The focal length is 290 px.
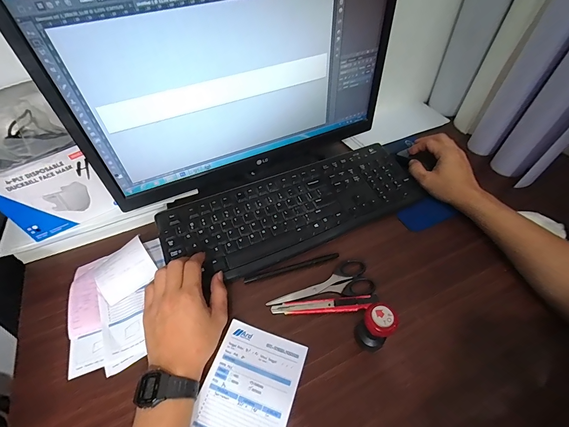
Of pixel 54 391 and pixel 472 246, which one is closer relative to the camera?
pixel 54 391

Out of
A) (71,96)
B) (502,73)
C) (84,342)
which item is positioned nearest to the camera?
(71,96)

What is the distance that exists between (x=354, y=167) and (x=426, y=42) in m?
0.37

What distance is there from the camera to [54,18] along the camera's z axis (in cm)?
25.3

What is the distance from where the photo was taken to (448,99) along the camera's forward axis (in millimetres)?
659

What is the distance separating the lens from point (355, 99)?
46.7 centimetres

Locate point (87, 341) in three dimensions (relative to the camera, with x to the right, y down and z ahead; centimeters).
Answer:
(-25.3, 16.4, 36.7)

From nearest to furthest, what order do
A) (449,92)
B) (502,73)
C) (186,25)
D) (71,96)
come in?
(71,96), (186,25), (502,73), (449,92)

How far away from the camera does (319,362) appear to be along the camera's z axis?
1.153 ft

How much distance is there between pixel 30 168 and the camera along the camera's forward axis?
345mm

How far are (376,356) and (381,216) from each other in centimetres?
21.8

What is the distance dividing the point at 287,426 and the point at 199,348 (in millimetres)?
129

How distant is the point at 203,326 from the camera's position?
334 mm

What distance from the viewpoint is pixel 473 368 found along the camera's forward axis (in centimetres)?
35.2

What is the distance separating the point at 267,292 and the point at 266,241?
0.08 meters

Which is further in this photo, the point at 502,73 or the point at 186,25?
the point at 502,73

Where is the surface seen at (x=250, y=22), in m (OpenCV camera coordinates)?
(-0.051, -0.288, 0.430)

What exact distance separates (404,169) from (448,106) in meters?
0.27

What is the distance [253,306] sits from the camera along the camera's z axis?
39.6 cm

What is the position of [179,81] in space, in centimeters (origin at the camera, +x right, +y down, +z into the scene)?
(-18.6, -23.3, 50.5)

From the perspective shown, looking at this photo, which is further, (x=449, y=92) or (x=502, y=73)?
(x=449, y=92)

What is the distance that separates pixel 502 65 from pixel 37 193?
2.476 ft

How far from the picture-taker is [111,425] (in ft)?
1.05
